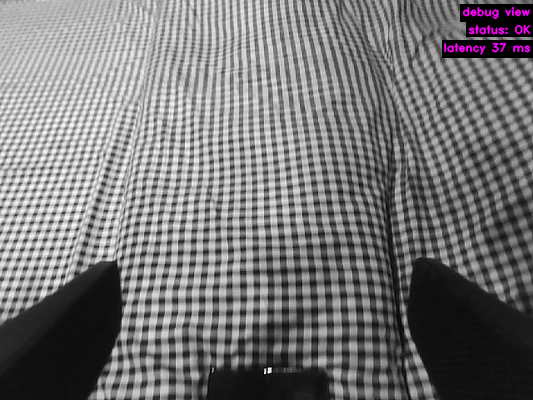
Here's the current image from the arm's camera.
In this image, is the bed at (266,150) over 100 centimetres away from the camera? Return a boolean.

False

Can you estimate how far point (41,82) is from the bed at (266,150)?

71.7 centimetres

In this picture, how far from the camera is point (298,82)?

88.5 centimetres

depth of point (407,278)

67.3 centimetres

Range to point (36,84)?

110.6 centimetres

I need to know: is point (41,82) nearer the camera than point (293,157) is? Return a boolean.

False

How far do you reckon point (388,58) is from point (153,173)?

58.2 centimetres

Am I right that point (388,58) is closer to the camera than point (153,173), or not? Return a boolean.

False

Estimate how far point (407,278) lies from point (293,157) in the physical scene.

28.3 centimetres

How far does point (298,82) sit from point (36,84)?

71.9 centimetres

